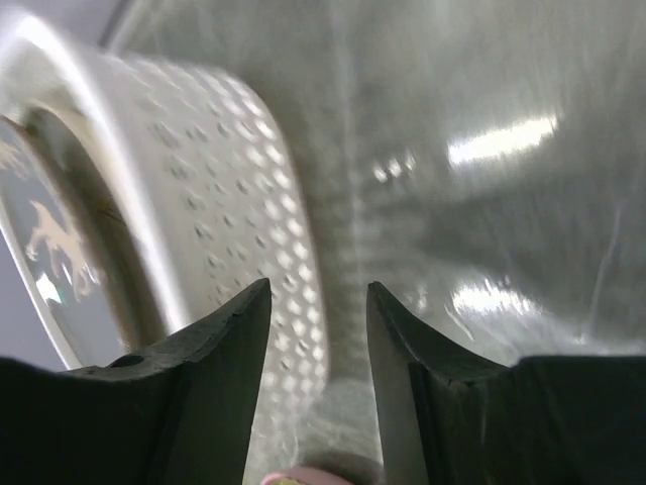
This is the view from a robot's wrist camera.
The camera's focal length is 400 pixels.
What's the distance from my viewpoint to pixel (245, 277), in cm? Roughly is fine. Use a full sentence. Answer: The camera sees pixel (245, 277) at a depth of 16 cm.
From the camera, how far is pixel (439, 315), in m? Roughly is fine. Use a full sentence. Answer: From where the picture was taken, pixel (439, 315) is about 0.16 m away.
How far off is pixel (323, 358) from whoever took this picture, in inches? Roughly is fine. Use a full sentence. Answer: Seen from the camera, pixel (323, 358) lies at a depth of 8 in.
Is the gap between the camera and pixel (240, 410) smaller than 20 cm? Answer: yes
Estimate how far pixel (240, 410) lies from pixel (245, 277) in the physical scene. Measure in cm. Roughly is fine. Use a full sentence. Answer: The actual distance between pixel (245, 277) and pixel (240, 410) is close to 6 cm.
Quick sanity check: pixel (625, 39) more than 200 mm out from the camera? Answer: no
